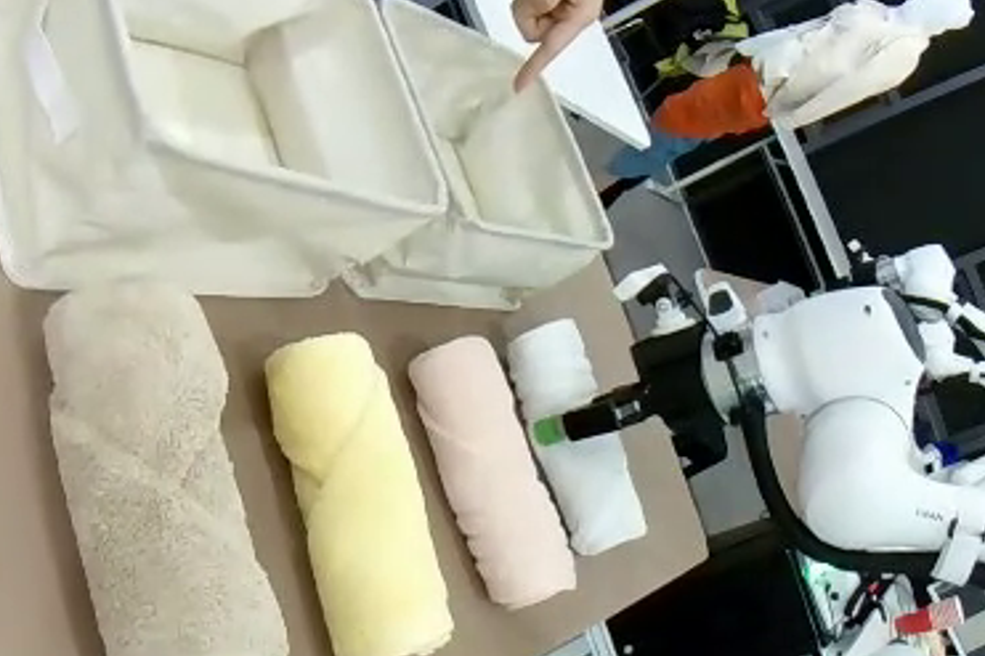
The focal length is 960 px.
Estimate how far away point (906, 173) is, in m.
4.147
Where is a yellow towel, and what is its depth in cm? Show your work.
Position in the image: (333, 410)
Edge pixels: (307, 522), (420, 491)
Size in pixels = sqrt((420 - 307)^2 + (522 - 491)^2) = 117 px
Actual size: about 7.3 cm
Depth = focal length * actual size / size in pixels = 960 * 7.3 / 117 = 59.9 cm
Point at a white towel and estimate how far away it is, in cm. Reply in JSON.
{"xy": [588, 471], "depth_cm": 87.0}
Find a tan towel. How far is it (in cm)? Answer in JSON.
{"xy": [187, 604], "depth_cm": 42.2}
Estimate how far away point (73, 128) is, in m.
0.441
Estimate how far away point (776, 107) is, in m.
2.919
